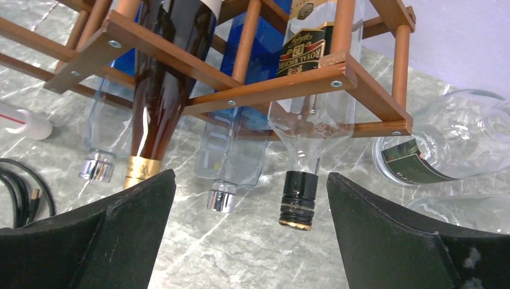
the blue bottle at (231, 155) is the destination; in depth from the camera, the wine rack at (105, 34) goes farther
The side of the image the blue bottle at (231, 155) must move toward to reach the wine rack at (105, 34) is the left.
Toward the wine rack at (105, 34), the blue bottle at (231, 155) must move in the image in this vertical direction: up.
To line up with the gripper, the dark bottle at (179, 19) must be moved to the right in this image.
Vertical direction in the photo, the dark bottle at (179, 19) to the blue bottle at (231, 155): down.
